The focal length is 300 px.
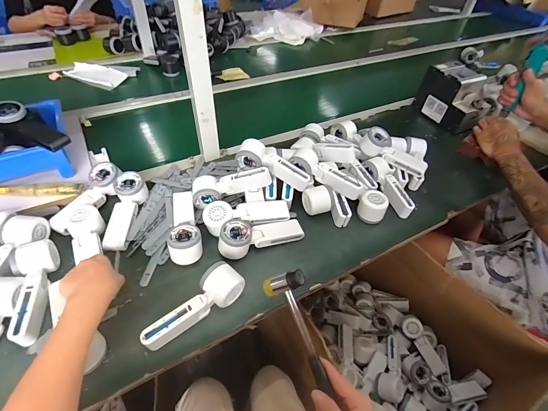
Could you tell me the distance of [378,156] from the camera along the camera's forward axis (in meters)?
0.74

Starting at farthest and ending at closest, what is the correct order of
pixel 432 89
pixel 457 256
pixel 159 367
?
pixel 432 89, pixel 457 256, pixel 159 367

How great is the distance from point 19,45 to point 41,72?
34.9cm

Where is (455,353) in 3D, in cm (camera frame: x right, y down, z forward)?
(54.5, 44.1, 90.6)

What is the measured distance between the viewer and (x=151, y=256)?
0.57 meters

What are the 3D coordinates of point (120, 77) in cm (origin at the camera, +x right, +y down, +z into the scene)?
(-52.4, -43.9, 103.3)

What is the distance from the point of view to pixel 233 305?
52.4cm

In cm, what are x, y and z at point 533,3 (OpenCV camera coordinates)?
(166.1, -128.9, 185.9)

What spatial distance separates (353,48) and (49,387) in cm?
188.5

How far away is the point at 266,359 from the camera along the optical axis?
0.96 m

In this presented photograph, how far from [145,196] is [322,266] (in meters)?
0.40

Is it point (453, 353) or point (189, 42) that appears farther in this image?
point (453, 353)

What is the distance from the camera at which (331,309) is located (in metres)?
1.00

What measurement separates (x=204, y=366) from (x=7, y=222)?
2.668ft

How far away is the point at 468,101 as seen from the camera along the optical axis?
2.931 feet

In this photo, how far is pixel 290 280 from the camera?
1.335 feet

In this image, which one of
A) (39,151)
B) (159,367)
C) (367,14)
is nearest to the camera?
(159,367)

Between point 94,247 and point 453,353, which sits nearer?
point 94,247

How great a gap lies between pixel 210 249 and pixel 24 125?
46.8 cm

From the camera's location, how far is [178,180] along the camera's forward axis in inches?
27.10

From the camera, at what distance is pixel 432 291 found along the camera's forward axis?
83.2 centimetres

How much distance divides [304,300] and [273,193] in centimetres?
51.8
